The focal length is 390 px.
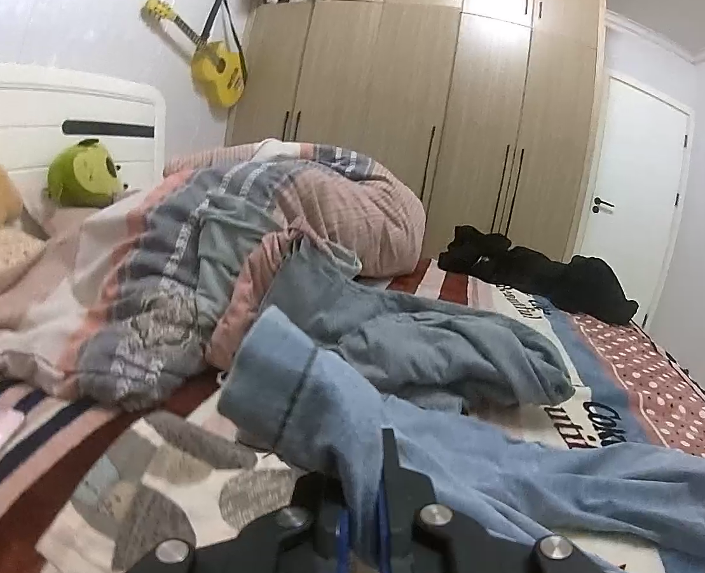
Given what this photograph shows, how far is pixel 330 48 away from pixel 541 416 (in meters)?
2.284

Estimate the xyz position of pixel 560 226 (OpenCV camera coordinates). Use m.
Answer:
(1.186, -0.380, 2.004)

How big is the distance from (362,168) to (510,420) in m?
0.773

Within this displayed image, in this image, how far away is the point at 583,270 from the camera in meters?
1.052

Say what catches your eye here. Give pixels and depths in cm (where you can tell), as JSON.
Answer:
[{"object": "patterned bed", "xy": [14, 556]}, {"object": "bunched quilt", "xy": [250, 254], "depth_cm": 47.9}, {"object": "wardrobe", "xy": [428, 101], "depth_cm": 199.6}]

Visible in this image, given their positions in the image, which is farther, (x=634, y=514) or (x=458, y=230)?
(x=458, y=230)

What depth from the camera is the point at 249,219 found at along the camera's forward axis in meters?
0.518

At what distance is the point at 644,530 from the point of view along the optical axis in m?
0.237

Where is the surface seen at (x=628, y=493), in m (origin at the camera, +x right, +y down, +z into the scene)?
(0.280, 0.197, 0.277)

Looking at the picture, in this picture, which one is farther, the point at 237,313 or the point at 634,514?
the point at 237,313

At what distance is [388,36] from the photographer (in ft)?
6.362

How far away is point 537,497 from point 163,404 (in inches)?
15.55

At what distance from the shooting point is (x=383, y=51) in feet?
6.465

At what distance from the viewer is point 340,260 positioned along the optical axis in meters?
0.634

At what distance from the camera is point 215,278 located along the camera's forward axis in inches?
18.65

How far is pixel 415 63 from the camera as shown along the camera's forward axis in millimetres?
1952

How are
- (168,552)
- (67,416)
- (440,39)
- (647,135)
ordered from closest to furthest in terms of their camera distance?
1. (168,552)
2. (67,416)
3. (440,39)
4. (647,135)

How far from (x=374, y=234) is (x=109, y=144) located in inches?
45.46
